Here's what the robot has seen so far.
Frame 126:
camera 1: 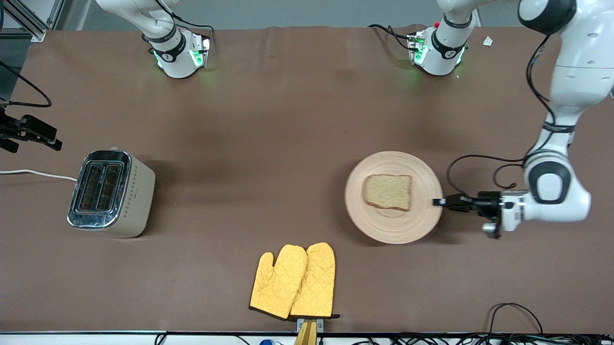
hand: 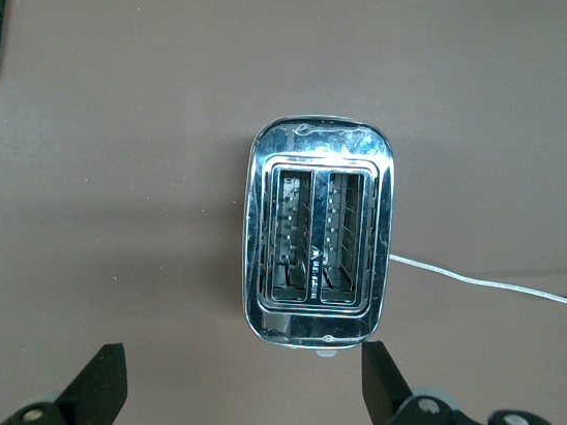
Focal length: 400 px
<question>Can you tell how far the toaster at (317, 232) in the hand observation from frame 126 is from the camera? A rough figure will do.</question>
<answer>0.42 m.</answer>
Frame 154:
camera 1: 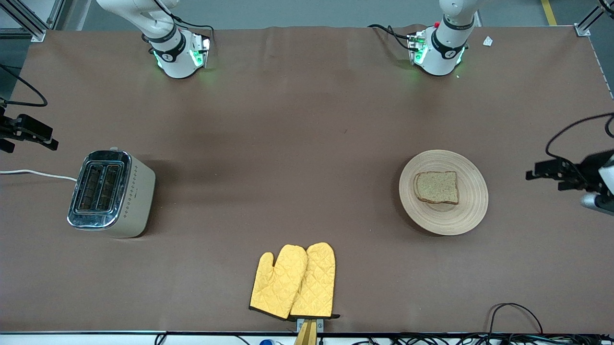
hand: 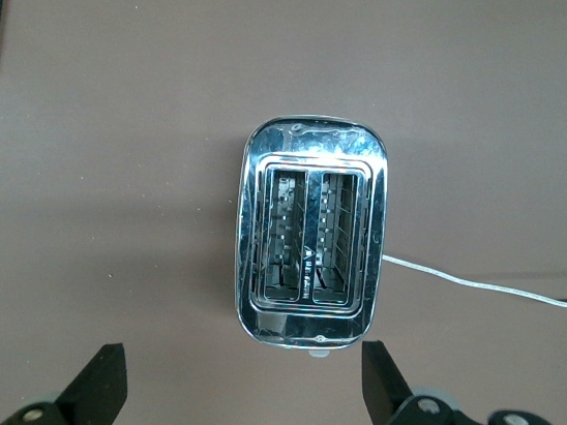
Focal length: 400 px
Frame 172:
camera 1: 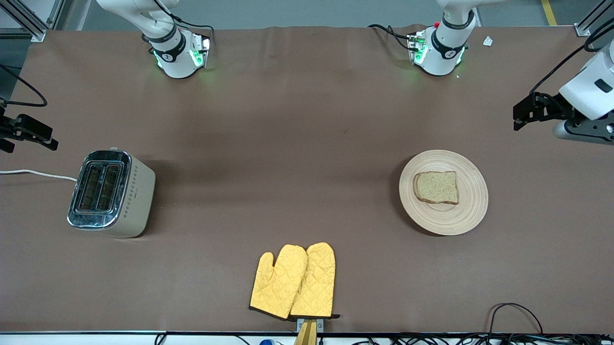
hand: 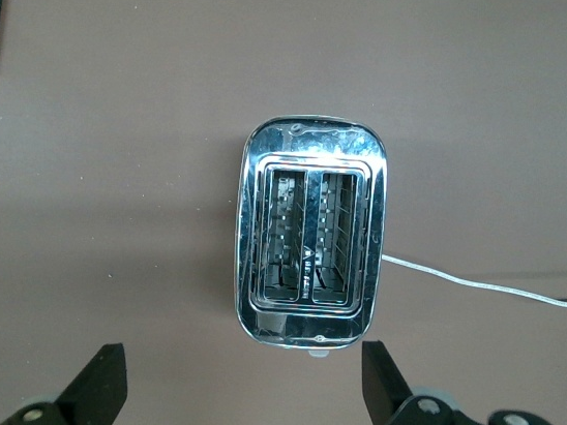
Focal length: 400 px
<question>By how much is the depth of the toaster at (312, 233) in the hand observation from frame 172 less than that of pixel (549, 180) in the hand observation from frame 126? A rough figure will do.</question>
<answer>0.18 m.</answer>
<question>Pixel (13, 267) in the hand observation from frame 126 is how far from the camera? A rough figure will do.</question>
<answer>0.60 m.</answer>
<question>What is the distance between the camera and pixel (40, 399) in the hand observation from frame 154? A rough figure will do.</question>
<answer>0.62 m.</answer>
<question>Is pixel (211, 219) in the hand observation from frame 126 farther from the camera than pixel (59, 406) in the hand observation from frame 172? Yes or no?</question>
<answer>Yes.</answer>
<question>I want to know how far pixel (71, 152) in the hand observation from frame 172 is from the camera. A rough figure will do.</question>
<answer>0.59 m.</answer>
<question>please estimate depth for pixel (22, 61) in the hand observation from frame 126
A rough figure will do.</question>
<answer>0.57 m.</answer>
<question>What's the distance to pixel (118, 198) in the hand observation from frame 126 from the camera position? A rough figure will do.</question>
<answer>0.59 m.</answer>
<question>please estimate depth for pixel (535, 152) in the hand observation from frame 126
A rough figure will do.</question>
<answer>0.60 m.</answer>
